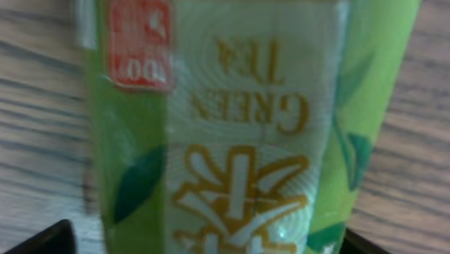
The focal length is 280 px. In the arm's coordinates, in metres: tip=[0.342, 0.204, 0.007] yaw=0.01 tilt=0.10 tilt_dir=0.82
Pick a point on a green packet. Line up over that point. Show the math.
Green packet: at (245, 64)
Where the gripper would land: (194, 212)
Offset right in the image ≈ 0.007 m
Offset up in the image ≈ 0.060 m
Image right, in the arm's axes = (cos(yaw), sin(yaw)) = (cos(0.01), sin(0.01)) = (1.000, 0.010)
Image up, in the arm's axes = (-sin(yaw), cos(yaw)) = (-0.010, 1.000)
Move = offset right · image right + offset up · image up = 0.007 · (1.000, 0.010) + 0.060 · (-0.010, 1.000) = (0.006, 0.060) m
Goal = tip + move = (0.342, 0.204) + (0.006, 0.060) = (0.348, 0.264) m
Distance to move = √(0.006² + 0.060²) = 0.060 m
Lined up already (within 0.02 m)? 0.060 ≥ 0.02, so no
